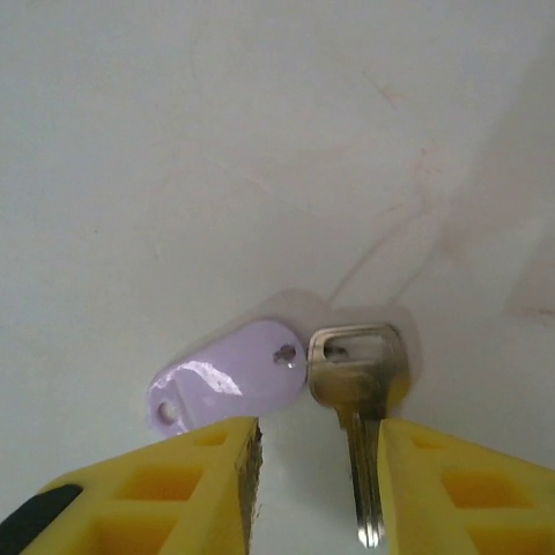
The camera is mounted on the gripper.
Exercise: find the lateral displacement from the fingertips to the key near (355, 382). Give it in inches. Tell me briefly.
Should be 0.3 inches to the right.
Compute the depth of the key near (355, 382) in camera coordinates. Give it in inches. Tell me briefly.
Around 4.3 inches.
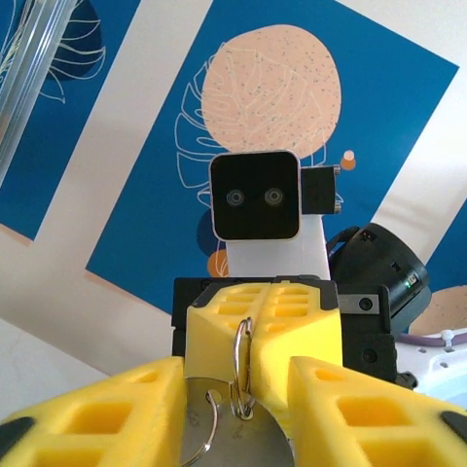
Exercise: find the lateral displacement from the fingertips to the round metal tag near (217, 438). Give it in inches. Tell me briefly.
Should be 0.2 inches to the left.
Compute the depth of the round metal tag near (217, 438) in camera coordinates. Give it in inches. Tell me briefly.
Around 4.1 inches.
